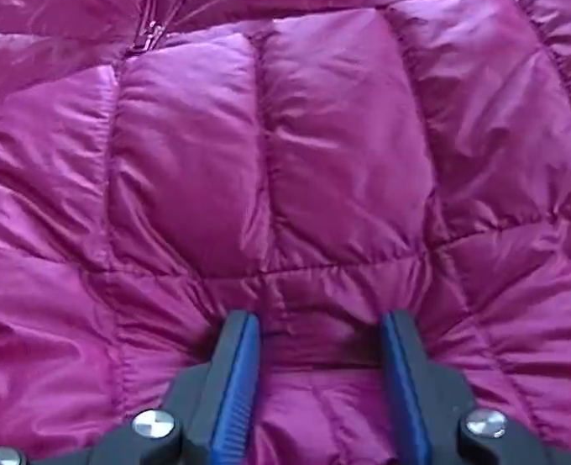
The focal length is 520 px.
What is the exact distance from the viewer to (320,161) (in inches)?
4.94

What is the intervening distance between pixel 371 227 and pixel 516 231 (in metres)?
0.035

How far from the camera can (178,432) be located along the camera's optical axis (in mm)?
75

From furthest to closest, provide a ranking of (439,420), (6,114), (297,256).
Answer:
(6,114)
(297,256)
(439,420)

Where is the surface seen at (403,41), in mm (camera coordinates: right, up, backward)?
(35, 57, -143)

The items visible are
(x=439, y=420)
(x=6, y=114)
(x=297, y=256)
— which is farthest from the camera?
(x=6, y=114)

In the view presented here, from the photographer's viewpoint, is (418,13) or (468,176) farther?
(418,13)

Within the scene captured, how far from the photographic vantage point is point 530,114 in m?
0.122

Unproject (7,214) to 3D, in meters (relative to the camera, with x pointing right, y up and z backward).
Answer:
(-0.072, 0.004, -0.120)

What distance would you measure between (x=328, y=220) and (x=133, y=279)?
1.87 inches

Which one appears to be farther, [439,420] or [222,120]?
[222,120]

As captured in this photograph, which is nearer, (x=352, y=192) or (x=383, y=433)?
(x=383, y=433)

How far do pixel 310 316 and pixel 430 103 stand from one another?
64 millimetres

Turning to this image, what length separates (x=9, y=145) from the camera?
0.433 ft

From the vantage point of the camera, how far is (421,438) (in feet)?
0.247

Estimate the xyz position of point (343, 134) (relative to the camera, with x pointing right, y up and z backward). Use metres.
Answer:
(0.015, 0.025, -0.129)

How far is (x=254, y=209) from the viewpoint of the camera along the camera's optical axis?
121 mm

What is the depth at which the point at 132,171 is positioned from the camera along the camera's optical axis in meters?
0.128

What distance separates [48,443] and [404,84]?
4.84 inches

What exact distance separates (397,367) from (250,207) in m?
0.051

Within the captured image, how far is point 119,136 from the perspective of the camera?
0.134 meters

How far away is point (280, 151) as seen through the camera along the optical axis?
0.128 meters

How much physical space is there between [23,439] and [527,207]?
0.399 ft
